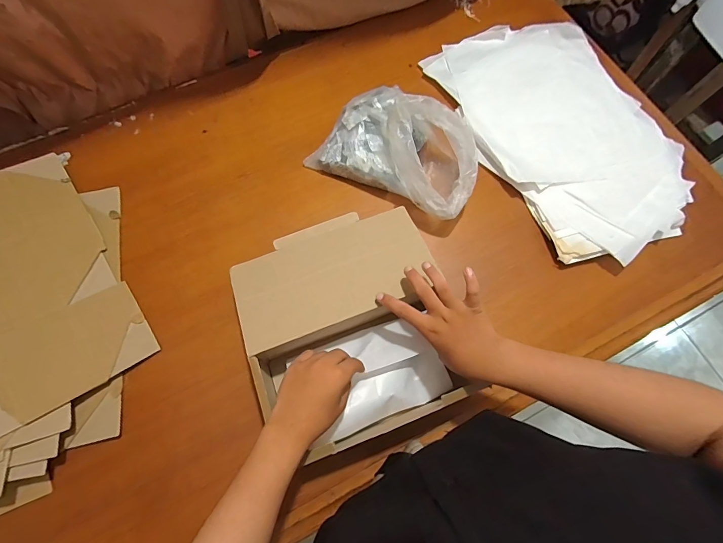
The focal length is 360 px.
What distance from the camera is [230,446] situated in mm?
497

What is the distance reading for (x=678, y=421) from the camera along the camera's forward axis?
0.976 feet

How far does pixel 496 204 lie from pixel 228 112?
51.7 cm

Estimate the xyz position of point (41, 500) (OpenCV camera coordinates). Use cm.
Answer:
(-43.0, 30.8, 48.7)

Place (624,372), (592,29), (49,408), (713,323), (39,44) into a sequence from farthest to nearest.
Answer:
(592,29), (713,323), (39,44), (49,408), (624,372)

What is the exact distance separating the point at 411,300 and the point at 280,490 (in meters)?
0.250

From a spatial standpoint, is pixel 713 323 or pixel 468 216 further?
pixel 713 323

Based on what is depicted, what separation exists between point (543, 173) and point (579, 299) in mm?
215

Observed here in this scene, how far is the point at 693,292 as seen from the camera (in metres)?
0.583

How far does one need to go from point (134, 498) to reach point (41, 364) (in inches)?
8.88

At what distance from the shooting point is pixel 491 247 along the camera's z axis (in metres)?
0.603

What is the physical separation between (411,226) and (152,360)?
43.0 cm

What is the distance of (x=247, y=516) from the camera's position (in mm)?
315

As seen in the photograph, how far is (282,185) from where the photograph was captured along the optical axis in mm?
635

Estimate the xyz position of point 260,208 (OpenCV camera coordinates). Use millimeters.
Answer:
(-172, -107, 622)

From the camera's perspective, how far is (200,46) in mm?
662

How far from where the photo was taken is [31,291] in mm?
535

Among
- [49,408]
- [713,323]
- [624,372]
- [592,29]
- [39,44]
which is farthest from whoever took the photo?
[592,29]

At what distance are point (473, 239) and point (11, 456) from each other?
71.1 cm

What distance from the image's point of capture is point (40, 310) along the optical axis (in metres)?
0.530

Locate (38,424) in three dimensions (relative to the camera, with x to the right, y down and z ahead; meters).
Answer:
(-0.428, 0.202, 0.480)

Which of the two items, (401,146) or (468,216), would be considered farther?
(468,216)

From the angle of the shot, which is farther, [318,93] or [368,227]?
[318,93]
